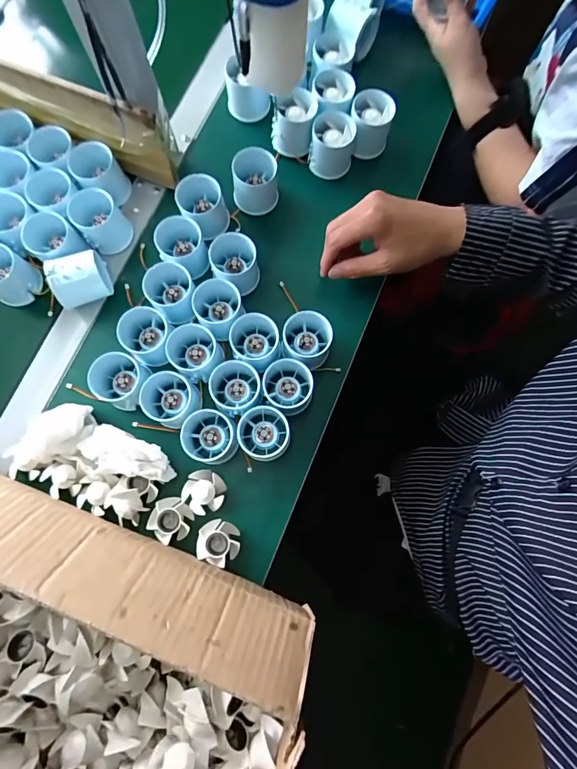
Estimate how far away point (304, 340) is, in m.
0.422
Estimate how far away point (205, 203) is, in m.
0.442
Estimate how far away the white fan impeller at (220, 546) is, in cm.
41.2
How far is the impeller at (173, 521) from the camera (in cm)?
41.4
